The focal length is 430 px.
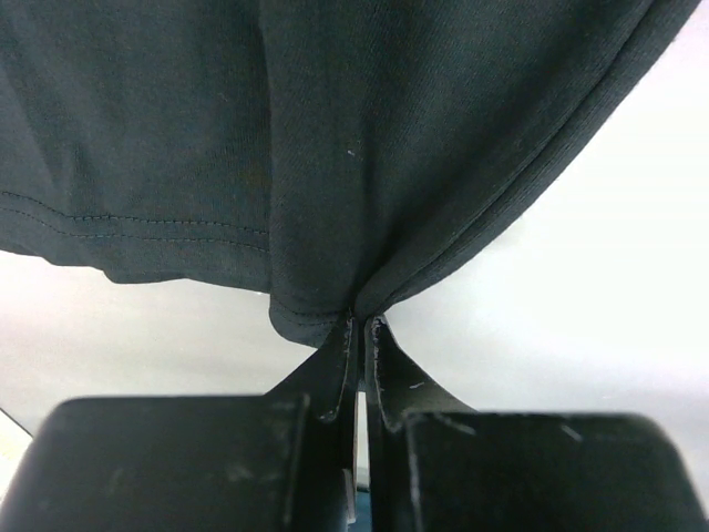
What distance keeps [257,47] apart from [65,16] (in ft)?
0.15

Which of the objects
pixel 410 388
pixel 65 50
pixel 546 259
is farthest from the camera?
pixel 546 259

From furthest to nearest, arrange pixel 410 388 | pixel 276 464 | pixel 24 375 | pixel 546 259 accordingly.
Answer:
1. pixel 24 375
2. pixel 546 259
3. pixel 410 388
4. pixel 276 464

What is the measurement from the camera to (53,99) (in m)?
0.12

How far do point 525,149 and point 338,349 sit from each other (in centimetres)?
6.8

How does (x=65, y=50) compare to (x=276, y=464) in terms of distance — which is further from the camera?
(x=65, y=50)

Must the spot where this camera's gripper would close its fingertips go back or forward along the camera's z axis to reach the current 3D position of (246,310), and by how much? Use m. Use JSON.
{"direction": "forward", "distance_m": 0.024}

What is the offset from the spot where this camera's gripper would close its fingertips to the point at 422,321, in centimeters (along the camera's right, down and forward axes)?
(2.2, 0.1, 1.3)

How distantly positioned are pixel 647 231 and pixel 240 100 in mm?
117

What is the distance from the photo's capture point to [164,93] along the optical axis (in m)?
0.11

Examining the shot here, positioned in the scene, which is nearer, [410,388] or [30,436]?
[410,388]

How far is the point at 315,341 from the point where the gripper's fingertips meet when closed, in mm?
21

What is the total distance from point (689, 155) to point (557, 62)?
0.04 meters

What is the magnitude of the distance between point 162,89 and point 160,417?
103mm

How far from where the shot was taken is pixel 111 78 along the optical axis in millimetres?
110

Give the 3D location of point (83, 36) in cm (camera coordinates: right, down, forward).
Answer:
(-6.7, -5.6, 10.3)

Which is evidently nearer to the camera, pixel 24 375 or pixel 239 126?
pixel 239 126

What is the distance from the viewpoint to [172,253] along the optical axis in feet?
0.48

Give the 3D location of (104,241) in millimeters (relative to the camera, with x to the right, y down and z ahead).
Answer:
(-86, -9, 145)

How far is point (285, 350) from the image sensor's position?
0.19 metres

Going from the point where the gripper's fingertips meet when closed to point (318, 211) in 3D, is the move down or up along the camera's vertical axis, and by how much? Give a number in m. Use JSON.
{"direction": "up", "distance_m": 0.035}

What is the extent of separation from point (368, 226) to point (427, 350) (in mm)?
68

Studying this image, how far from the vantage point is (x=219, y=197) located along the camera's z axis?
0.13 meters

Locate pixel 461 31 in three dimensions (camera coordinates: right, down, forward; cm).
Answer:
(2.2, -5.1, 9.4)

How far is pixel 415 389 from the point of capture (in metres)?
0.08

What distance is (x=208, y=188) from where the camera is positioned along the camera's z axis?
0.429ft

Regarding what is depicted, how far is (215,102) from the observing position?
0.367 ft
